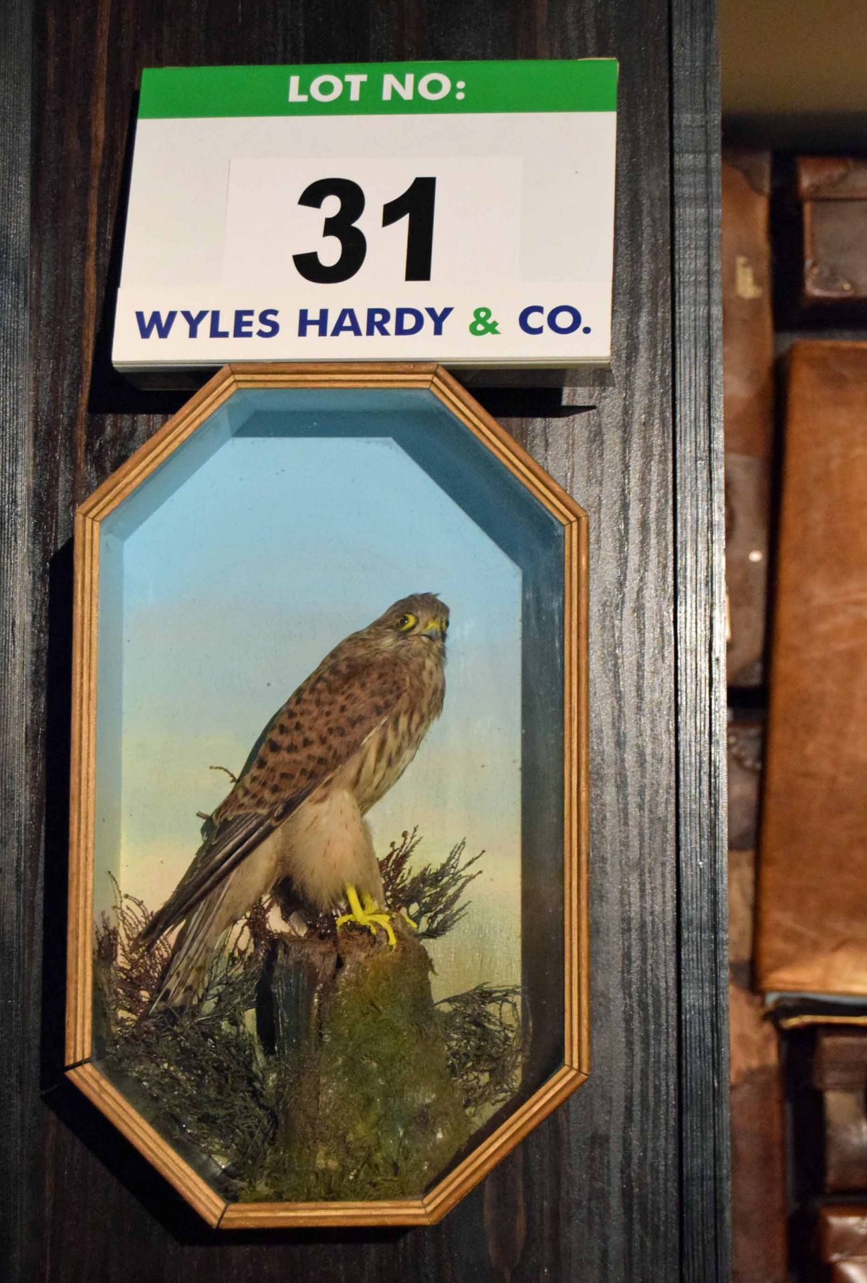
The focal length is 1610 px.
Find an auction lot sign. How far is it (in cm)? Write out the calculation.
Location: (371, 213)
Edges: (128, 228), (613, 202)
Apparent size = √((613 − 128)² + (228 − 202)²) = 486 px
Real size ≈ 29.5 cm
Depth = focal length × real size ÷ apparent size = 1610 × 29.5 ÷ 486 = 97.7 cm
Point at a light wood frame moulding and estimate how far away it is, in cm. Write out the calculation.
Location: (85, 804)
Edges: (322, 1221), (335, 362)
Apparent size = √((335 − 322)² + (1221 − 362)²) = 859 px
Real size ≈ 49.2 cm
Depth = focal length × real size ÷ apparent size = 1610 × 49.2 ÷ 859 = 92.2 cm
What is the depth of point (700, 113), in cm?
102.5
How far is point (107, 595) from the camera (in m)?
0.94
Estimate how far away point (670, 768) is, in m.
0.99
